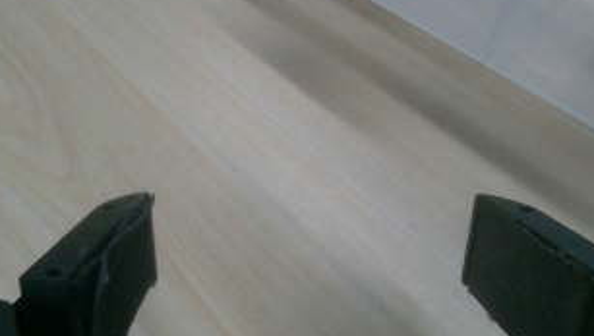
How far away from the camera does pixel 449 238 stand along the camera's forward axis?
145 mm

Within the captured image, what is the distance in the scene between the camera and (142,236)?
0.280ft

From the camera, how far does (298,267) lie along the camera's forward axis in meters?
0.143

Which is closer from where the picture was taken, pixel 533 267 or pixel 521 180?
pixel 533 267

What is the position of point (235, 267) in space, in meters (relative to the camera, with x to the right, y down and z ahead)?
(-0.022, 0.035, 0.144)

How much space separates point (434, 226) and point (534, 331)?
70 mm

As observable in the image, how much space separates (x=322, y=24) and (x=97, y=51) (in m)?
0.106

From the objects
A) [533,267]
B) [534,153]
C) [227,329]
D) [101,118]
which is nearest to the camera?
[533,267]

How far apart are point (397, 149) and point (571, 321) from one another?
97 mm

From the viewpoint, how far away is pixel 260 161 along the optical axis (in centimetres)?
16.3

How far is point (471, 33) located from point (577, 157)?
0.066m

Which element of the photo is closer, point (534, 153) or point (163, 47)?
point (534, 153)

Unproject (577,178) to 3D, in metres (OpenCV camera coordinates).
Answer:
(0.097, 0.004, 0.152)

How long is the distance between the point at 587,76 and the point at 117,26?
205 mm

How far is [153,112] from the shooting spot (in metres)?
0.177

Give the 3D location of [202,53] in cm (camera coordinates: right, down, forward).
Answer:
(-4.3, -5.2, 19.1)

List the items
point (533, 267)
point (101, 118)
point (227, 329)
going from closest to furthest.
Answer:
1. point (533, 267)
2. point (227, 329)
3. point (101, 118)

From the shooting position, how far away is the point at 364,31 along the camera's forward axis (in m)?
0.189

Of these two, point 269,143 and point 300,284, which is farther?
point 269,143

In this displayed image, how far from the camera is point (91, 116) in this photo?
0.179 metres

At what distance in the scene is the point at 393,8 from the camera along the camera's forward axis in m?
0.194

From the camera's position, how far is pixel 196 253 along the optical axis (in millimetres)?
147

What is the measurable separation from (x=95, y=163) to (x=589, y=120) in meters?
0.191
